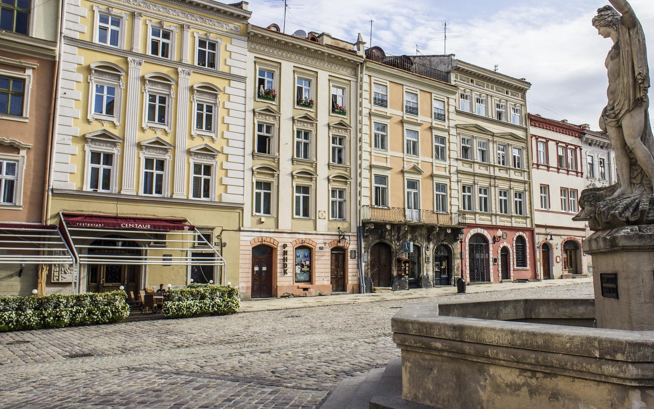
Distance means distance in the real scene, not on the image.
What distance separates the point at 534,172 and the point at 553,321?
3448 cm

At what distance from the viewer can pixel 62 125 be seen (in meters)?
22.8

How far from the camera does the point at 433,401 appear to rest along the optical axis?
12.9 feet

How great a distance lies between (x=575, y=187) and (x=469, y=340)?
139ft

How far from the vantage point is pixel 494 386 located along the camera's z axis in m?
3.44

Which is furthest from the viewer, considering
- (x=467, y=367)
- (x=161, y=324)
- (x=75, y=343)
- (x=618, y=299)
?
(x=161, y=324)

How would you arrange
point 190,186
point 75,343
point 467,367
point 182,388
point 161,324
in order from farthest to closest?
point 190,186
point 161,324
point 75,343
point 182,388
point 467,367

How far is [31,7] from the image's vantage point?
2281 centimetres

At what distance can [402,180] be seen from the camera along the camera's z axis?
108 ft

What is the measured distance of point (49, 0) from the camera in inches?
912

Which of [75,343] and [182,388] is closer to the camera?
[182,388]

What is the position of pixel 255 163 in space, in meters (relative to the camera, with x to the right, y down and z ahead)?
(-3.61, -2.10, 27.43)

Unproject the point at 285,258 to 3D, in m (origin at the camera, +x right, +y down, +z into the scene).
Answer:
(-2.10, 2.78, 27.70)

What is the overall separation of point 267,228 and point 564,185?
25457 mm

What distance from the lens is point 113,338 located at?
541 inches

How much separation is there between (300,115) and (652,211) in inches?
983

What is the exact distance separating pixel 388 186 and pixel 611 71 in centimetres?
2638

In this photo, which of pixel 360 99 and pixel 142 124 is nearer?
pixel 142 124

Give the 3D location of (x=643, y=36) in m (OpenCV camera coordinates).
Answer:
(3.41, -1.81, 5.55)

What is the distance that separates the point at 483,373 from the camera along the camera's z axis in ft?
11.6

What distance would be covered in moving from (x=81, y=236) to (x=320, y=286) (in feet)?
39.3

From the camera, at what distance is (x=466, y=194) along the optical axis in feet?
117

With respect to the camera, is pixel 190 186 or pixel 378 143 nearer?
pixel 190 186
